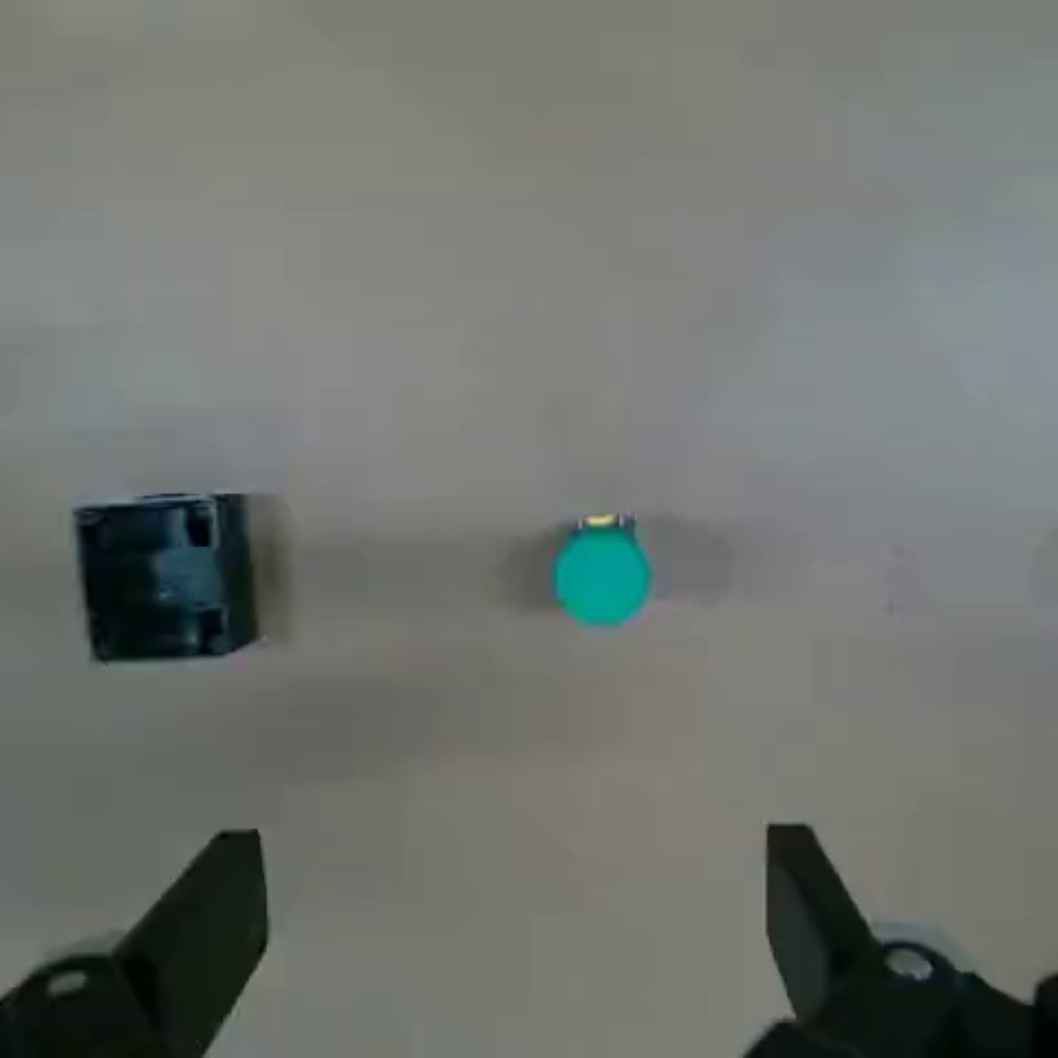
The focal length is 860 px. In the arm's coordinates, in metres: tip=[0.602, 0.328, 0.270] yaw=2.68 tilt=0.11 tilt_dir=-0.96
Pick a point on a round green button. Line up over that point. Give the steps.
Round green button: at (602, 567)
Spot straight below the gripper: (605, 610)
Gap right in the image ≈ 0.003 m
Gap up in the image ≈ 0.030 m
Image right, in the arm's axes = (cos(yaw), sin(yaw)) = (cos(2.68), sin(2.68)) = (-0.895, 0.445)
Image up, in the arm's axes = (-sin(yaw), cos(yaw)) = (-0.445, -0.895)
Move = gap right × image right + gap up × image up = 0.003 × (-0.895, 0.445) + 0.030 × (-0.445, -0.895) = (-0.016, -0.026) m
Target = tip + move = (0.602, 0.328) + (-0.016, -0.026) = (0.586, 0.302) m
Distance to move = √((-0.016)² + (-0.026)²) = 0.031 m
Lined up before the move (within 0.02 m)? 0.031 ≥ 0.02, so no
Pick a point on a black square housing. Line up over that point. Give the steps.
Black square housing: at (166, 560)
Spot straight below the gripper: (605, 610)
Gap right in the image ≈ -0.206 m
Gap up in the image ≈ 0.028 m
Image right, in the arm's axes = (cos(yaw), sin(yaw)) = (cos(2.68), sin(2.68)) = (-0.895, 0.445)
Image up, in the arm's axes = (-sin(yaw), cos(yaw)) = (-0.445, -0.895)
Move = gap right × image right + gap up × image up = -0.206 × (-0.895, 0.445) + 0.028 × (-0.445, -0.895) = (0.172, -0.117) m
Target = tip + move = (0.602, 0.328) + (0.172, -0.117) = (0.774, 0.211) m
Distance to move = √(0.172² + (-0.117)²) = 0.208 m
Lined up before the move (within 0.02 m)? 0.208 ≥ 0.02, so no
